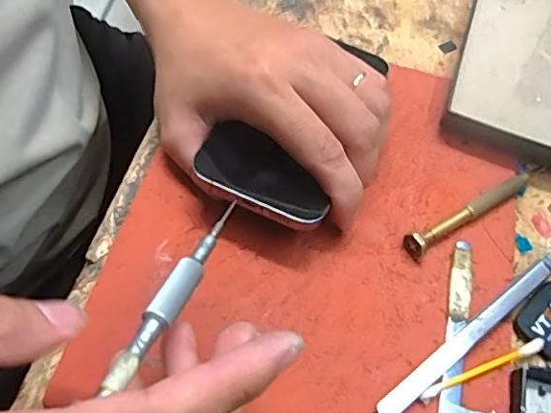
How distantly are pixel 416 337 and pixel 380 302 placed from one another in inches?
0.94

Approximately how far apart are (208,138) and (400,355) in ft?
0.470

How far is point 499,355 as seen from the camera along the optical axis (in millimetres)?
273

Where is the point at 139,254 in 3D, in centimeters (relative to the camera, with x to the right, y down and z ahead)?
(-6.8, 2.4, 27.6)

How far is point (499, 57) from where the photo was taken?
1.197ft

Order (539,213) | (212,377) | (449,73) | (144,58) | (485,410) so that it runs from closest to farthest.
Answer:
(212,377)
(485,410)
(539,213)
(449,73)
(144,58)

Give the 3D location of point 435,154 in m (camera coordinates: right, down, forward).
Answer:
(0.096, -0.031, 0.333)

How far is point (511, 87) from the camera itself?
13.94 inches

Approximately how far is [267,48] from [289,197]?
7.3 centimetres

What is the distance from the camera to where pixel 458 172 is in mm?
328

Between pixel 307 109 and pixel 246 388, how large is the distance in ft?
0.485

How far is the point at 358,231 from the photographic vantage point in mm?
299

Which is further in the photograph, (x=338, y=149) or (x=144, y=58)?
(x=144, y=58)

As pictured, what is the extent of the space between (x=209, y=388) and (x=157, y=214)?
0.148 meters

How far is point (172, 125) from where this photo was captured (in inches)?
11.34

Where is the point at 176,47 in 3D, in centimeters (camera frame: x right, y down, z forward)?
(-5.2, -8.4, 29.4)

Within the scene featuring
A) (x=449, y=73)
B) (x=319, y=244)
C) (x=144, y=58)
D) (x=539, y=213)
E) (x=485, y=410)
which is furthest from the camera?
(x=144, y=58)

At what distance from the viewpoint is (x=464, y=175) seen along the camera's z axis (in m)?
0.328

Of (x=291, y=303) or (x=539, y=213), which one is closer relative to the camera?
(x=291, y=303)

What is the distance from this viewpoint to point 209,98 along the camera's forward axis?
272 mm

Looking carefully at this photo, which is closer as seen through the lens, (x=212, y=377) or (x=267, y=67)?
(x=212, y=377)

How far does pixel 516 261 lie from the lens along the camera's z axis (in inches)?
12.06
